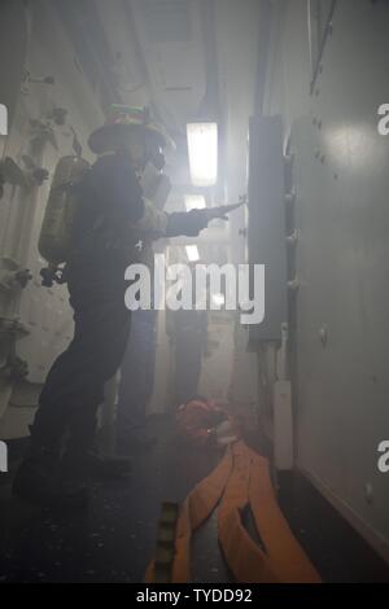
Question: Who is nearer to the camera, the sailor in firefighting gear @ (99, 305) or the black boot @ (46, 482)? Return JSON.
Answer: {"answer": "black boot"}

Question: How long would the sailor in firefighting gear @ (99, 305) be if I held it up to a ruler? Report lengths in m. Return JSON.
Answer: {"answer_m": 1.867}

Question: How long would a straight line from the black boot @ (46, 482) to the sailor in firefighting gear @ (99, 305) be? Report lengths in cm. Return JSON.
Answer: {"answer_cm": 76.5}

